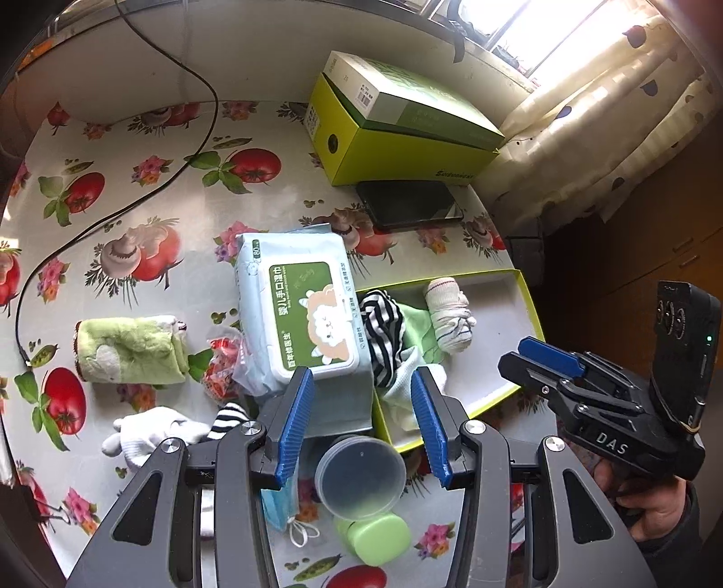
The photo places the spot at x=175, y=374 at a depth of seven inches.
Of the spot at x=190, y=255 and the spot at x=244, y=278, the camera is farther from the spot at x=190, y=255.
Of the spot at x=509, y=305 and the spot at x=328, y=84, the camera is farther from the spot at x=509, y=305.
